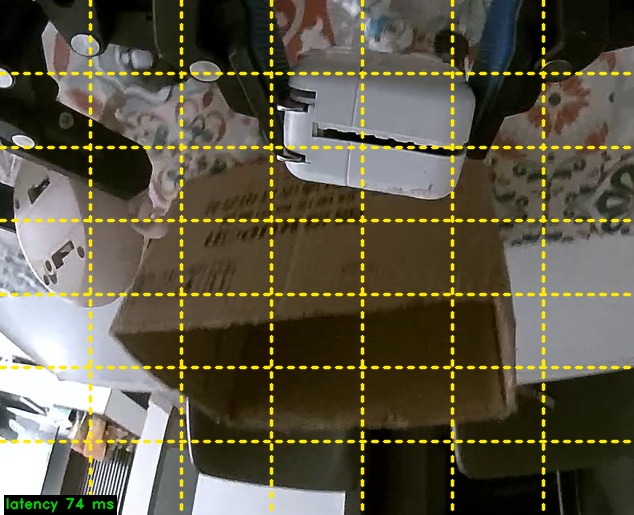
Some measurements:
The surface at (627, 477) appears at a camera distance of 1005 mm.
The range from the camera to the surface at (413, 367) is 301 mm.
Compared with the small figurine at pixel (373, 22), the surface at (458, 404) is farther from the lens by 66 mm.
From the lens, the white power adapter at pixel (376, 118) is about 89 mm away.
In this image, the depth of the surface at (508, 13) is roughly 62 mm.
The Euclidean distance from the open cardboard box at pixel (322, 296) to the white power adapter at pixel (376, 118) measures 112 mm.
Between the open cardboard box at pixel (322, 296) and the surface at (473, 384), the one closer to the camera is the open cardboard box at pixel (322, 296).
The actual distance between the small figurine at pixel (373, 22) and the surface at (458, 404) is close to 250 mm.
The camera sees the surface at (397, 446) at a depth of 1521 mm.
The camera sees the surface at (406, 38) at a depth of 214 mm.
